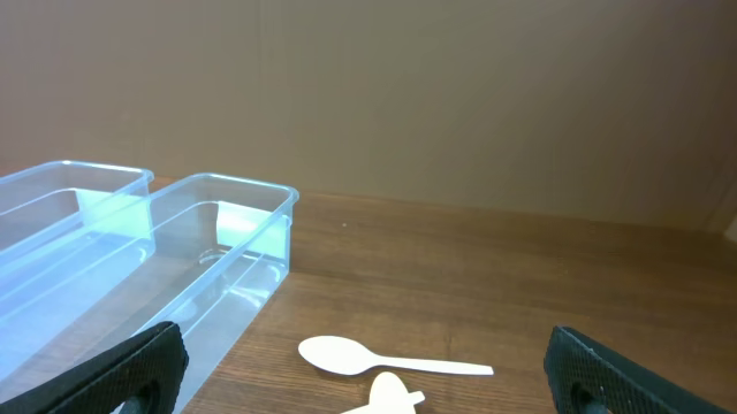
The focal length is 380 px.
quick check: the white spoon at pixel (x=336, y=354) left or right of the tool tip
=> left
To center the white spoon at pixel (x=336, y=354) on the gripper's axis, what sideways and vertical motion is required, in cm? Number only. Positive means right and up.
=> (-2.5, -17.1)
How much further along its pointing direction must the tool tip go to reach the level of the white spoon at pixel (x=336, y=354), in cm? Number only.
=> 15.9
